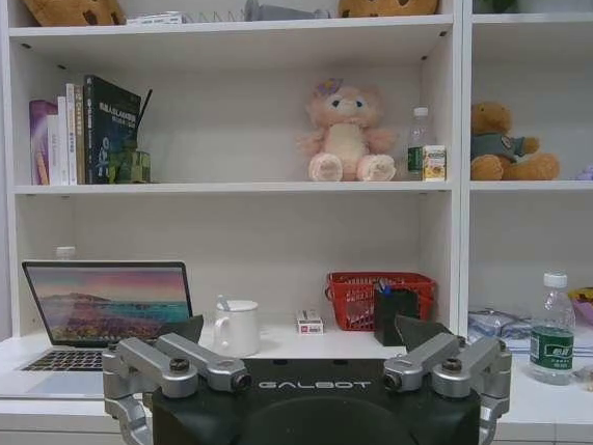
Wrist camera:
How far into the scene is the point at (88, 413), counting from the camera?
0.555m
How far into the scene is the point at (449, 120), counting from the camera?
0.890m
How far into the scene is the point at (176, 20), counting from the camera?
0.955m
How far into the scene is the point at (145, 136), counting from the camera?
1.119m
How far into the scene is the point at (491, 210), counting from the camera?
1.111m
